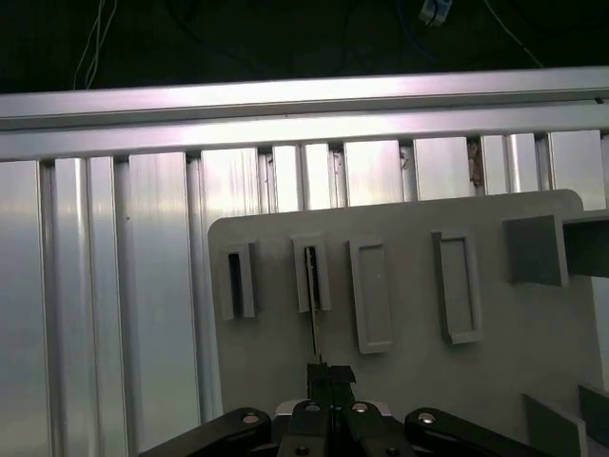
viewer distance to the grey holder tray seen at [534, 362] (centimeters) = 20
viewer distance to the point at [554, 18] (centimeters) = 109
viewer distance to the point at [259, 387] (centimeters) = 20
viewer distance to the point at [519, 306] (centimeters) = 20
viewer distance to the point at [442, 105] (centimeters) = 22
